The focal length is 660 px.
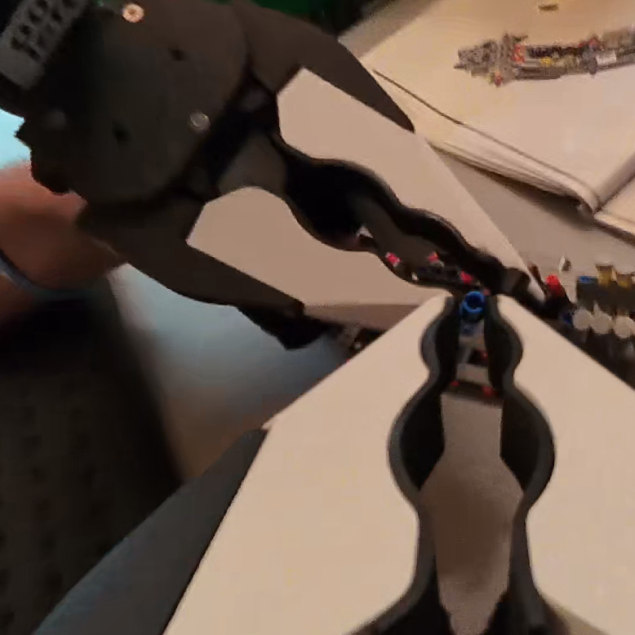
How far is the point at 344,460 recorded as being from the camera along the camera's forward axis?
90 millimetres

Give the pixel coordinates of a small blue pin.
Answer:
[470,309]

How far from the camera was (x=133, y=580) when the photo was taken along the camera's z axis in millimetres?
78

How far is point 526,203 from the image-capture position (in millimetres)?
335

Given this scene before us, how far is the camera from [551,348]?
107 mm

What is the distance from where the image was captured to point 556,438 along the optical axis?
0.086 meters

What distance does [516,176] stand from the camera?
34.1cm

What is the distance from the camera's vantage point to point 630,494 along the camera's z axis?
7.5cm

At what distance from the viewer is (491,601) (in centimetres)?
21.5
